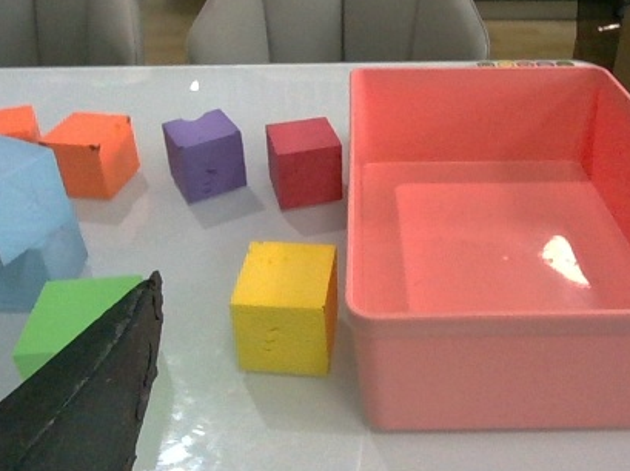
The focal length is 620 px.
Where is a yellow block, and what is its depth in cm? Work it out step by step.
Pixel: (284, 300)
Edges: (280, 371), (287, 244)
Size in pixels = √((287 - 280)² + (371 - 244)²) = 127 px
Actual size ≈ 8.3 cm
Depth = focal length × actual size / size in pixels = 620 × 8.3 / 127 = 40.5 cm
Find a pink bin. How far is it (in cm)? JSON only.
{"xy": [527, 216], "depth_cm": 54.9}
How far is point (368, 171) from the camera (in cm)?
61.9
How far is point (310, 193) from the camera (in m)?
0.566
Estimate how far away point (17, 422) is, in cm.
6.9
